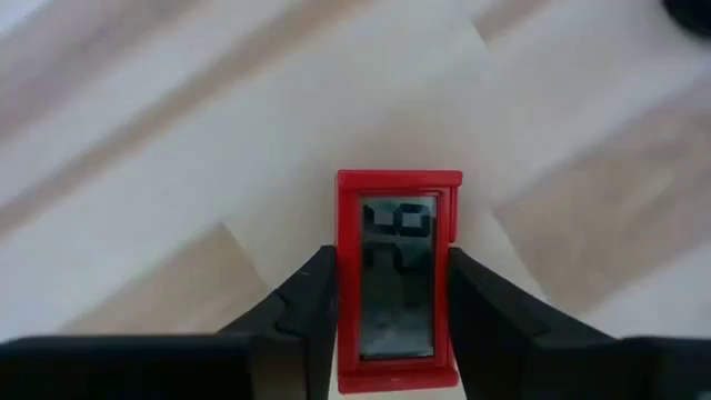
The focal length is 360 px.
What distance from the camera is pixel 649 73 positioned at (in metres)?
0.108

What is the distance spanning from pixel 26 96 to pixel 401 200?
0.121 m

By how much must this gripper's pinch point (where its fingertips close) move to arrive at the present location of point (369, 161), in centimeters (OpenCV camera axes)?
(-0.6, -3.1, 0.3)

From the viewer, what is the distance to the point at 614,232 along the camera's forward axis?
112 millimetres

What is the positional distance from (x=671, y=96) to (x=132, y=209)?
0.170 metres

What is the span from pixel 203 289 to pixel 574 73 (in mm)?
133

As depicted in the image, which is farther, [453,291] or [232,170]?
[232,170]

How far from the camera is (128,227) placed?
115 millimetres

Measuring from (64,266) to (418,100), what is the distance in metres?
0.125

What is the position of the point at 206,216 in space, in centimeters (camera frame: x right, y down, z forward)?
(-4.7, 0.4, 11.4)

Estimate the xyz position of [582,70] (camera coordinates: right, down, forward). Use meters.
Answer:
(0.068, -0.040, 0.108)

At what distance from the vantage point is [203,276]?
0.380 ft

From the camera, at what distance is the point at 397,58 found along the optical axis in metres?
0.109

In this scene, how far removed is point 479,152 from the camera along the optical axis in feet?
0.364

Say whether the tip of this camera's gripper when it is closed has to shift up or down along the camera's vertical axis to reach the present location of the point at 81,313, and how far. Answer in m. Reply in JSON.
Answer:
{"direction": "down", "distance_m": 0.018}

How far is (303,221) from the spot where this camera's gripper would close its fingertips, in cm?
3.0

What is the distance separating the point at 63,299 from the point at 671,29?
0.207m

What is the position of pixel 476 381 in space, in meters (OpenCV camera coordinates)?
(0.027, 0.039, 0.079)

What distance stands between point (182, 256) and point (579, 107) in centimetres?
13.2

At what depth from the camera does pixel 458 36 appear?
0.108 meters

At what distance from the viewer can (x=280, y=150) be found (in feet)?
0.368

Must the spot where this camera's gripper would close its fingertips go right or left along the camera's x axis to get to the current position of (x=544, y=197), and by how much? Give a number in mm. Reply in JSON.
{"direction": "right", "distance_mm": 48}

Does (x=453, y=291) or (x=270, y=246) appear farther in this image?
(x=270, y=246)

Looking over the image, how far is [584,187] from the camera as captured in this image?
11.1 cm

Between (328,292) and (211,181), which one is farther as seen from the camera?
(211,181)
